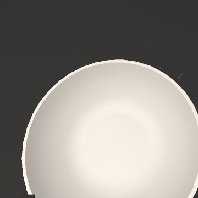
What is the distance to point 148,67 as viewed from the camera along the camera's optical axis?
0.19 metres

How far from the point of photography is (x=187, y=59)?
227 millimetres

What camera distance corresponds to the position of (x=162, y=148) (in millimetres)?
194

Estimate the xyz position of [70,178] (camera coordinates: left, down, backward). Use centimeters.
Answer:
(2.7, 7.7, -20.6)

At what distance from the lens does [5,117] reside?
0.872ft

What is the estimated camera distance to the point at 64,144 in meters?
0.22

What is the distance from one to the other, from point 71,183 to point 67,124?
0.06 meters

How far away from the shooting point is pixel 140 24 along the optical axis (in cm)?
26.2

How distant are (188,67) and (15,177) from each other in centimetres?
22.3

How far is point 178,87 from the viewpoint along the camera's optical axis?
17.9 cm

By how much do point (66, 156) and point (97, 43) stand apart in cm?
14.4

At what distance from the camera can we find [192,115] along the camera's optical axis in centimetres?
16.8

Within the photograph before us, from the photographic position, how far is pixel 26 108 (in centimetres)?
26.2

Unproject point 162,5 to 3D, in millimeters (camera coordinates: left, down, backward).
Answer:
(-83, -123, -264)

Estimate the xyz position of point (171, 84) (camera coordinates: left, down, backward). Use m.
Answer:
(-0.066, -0.013, -0.183)
